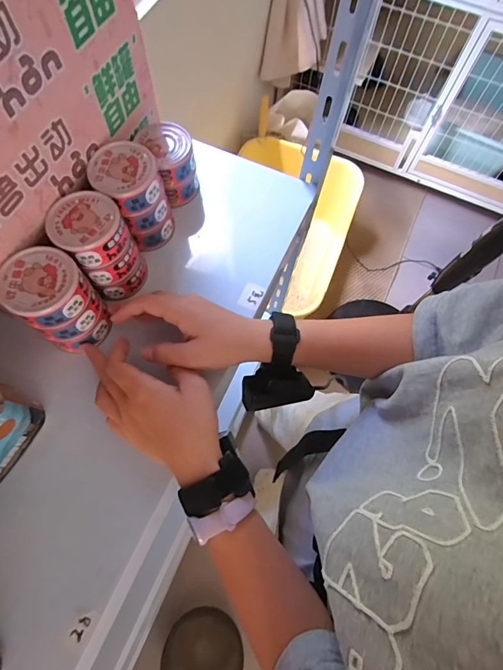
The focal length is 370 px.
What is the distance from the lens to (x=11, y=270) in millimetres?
315

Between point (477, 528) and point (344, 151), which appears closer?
point (477, 528)

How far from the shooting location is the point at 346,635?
0.669ft

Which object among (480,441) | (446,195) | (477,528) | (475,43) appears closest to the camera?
(477,528)

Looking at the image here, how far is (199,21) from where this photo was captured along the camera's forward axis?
3.668 ft

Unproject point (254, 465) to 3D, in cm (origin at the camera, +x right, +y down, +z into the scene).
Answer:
(0.9, 42.0, 120.7)

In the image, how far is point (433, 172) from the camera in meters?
1.555

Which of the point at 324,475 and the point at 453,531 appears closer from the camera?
the point at 453,531

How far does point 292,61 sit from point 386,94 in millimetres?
376

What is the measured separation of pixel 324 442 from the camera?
40.7cm

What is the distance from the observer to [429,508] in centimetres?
23.0

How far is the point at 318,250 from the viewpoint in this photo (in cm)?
146.9

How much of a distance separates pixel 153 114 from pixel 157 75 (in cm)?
93.9

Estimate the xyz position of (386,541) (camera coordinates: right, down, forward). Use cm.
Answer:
(7.7, 11.9, 21.5)

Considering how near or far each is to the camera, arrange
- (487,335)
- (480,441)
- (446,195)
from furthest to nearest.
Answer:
(446,195)
(487,335)
(480,441)

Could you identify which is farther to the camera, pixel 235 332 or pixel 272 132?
pixel 272 132

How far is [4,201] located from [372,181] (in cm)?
162.1

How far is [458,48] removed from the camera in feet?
3.902

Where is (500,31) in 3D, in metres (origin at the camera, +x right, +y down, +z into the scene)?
(0.728, -0.887, 1.094)

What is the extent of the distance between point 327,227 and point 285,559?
4.319ft

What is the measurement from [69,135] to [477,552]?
416mm

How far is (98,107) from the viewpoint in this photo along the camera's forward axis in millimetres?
344

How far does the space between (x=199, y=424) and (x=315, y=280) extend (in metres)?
1.217
